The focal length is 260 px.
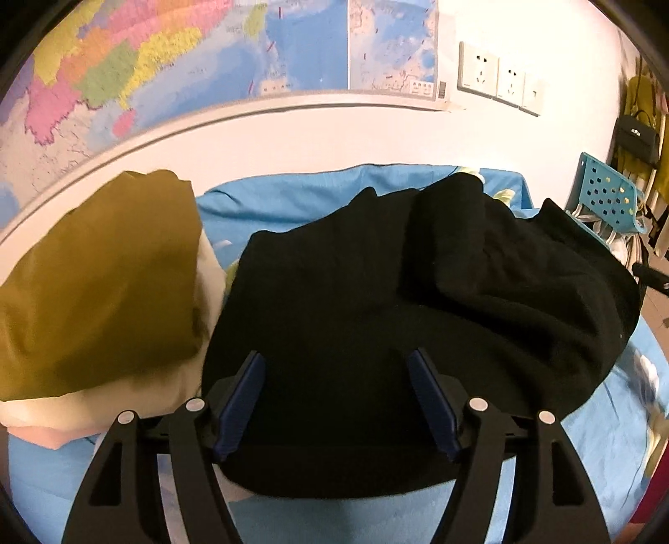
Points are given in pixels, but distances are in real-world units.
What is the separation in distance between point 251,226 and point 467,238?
24.5 cm

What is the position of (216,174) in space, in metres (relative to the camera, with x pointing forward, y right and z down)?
(0.271, -0.143, -0.138)

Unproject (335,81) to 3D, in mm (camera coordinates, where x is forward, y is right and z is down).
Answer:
(229, 1, -239)

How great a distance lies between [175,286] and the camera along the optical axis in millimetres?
131

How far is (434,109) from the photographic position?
0.279 m

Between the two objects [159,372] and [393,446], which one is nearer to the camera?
[393,446]

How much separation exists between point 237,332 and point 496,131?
0.483m

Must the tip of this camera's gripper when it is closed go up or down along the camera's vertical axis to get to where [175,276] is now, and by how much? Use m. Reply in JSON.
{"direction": "up", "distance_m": 0.041}

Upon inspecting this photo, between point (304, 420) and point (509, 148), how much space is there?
1.742 feet

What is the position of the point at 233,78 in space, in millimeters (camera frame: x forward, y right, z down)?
(196, -110, -227)

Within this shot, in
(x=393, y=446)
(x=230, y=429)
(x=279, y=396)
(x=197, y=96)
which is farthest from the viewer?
(x=197, y=96)

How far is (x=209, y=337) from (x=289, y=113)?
25.3 cm

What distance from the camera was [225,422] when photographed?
0.070 metres

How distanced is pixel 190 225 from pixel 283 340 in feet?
0.340

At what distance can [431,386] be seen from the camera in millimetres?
90

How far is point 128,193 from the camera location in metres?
0.126

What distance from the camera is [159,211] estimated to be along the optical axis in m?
0.145

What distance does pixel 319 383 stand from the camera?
0.120 metres

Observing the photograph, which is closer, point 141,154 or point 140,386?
point 140,386

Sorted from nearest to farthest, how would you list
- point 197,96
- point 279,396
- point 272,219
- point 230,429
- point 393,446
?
point 230,429 → point 393,446 → point 279,396 → point 197,96 → point 272,219

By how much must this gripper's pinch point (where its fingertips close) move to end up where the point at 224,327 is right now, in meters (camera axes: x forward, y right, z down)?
(0.016, -0.067, -0.011)

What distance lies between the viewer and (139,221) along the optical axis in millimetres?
130

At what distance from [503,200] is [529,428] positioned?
1.611 ft

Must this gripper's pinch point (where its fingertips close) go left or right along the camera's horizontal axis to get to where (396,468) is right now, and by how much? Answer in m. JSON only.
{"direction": "right", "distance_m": 0.027}

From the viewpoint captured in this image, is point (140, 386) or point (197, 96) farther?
point (197, 96)

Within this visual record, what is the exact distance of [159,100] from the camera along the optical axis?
179mm

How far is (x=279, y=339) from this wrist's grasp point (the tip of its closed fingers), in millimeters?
32
